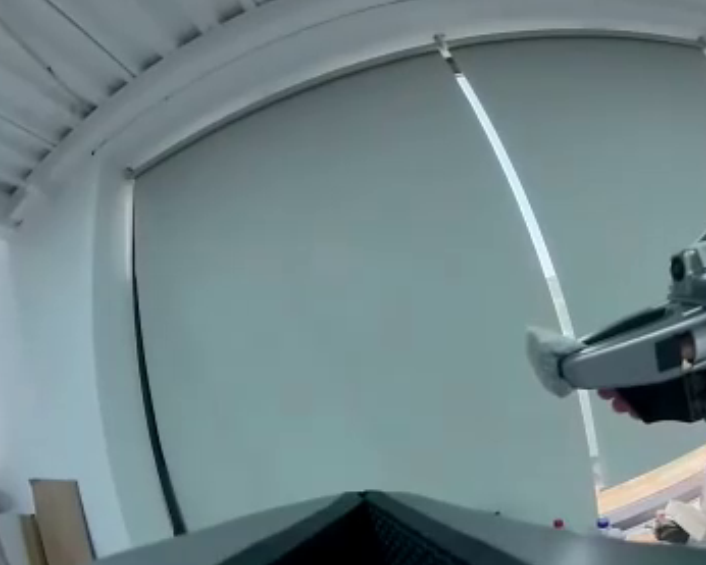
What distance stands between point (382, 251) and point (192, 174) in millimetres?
1062

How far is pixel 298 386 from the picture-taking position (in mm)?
1068

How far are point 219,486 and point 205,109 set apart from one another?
5.812ft

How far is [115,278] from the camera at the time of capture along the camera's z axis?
132.0cm

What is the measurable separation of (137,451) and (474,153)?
186.3 centimetres

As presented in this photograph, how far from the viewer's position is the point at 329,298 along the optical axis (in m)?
1.112

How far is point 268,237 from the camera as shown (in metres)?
1.240

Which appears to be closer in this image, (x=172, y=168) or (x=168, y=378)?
(x=168, y=378)

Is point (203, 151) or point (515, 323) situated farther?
point (203, 151)

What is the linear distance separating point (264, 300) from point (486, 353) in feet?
2.738

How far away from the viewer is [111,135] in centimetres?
140.1

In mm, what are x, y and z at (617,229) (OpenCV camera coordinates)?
(934, -229, 920)

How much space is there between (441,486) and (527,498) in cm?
29.7

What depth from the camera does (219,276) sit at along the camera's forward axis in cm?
126.7

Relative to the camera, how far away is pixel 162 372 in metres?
1.254

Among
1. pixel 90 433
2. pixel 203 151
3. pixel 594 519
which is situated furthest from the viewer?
pixel 203 151

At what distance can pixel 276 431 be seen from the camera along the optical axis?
1.050 meters

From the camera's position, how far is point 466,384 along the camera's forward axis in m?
0.924

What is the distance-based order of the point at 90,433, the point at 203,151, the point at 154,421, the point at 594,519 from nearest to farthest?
the point at 594,519
the point at 90,433
the point at 154,421
the point at 203,151

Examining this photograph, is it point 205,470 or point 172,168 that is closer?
point 205,470

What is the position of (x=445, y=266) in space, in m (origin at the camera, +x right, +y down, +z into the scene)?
(0.313, -0.060, 1.033)

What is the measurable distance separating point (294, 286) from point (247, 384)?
16.84 inches

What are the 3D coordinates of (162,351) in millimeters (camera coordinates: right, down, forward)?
(-890, 294, 1276)
